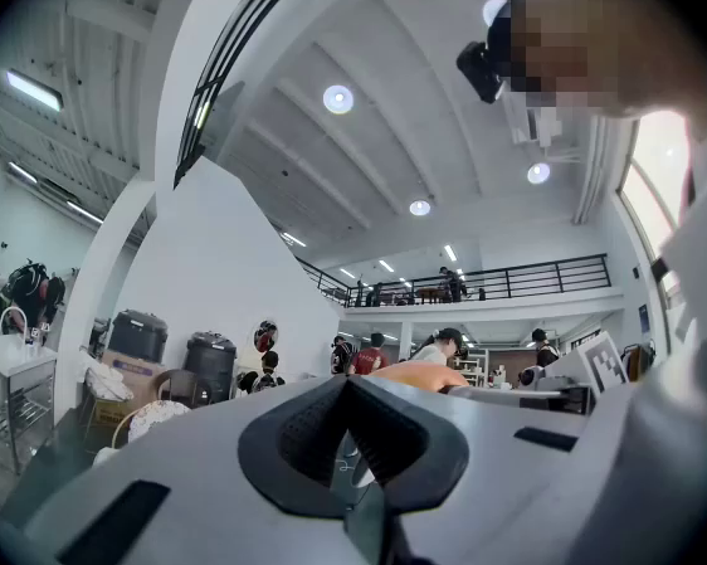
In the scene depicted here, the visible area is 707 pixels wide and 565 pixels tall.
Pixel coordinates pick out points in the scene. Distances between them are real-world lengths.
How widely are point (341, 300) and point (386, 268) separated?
8.803ft

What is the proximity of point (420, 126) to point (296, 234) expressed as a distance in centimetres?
617.1

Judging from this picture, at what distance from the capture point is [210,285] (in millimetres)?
2257

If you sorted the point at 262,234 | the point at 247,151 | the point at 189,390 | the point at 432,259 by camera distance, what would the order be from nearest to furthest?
the point at 189,390 < the point at 262,234 < the point at 247,151 < the point at 432,259

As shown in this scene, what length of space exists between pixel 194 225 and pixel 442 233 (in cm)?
630.6

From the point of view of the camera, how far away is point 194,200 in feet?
7.00

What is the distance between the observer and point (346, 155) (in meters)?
4.71

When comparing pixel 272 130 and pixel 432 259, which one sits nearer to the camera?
pixel 272 130

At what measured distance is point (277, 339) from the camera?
2.95 meters

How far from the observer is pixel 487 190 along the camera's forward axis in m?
4.58

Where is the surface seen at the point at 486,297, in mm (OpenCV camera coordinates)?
(3732, 417, 4794)

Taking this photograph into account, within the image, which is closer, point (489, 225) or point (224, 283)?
point (224, 283)

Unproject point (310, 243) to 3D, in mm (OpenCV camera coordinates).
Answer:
(-1957, -1781, 8381)

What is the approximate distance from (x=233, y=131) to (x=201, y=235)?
3.03 metres

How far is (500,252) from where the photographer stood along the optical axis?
4.77 metres

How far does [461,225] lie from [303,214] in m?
5.49

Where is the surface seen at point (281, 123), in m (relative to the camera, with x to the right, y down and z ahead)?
(-1.813, -4.143, 3.888)

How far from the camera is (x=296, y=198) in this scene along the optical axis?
243.29 inches

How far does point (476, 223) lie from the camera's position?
511.4cm

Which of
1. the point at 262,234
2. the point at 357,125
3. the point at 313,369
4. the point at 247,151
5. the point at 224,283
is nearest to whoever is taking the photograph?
the point at 224,283

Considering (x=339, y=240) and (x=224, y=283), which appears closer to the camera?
(x=224, y=283)

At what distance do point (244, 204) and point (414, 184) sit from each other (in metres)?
4.71

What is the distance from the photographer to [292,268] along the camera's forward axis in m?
3.43
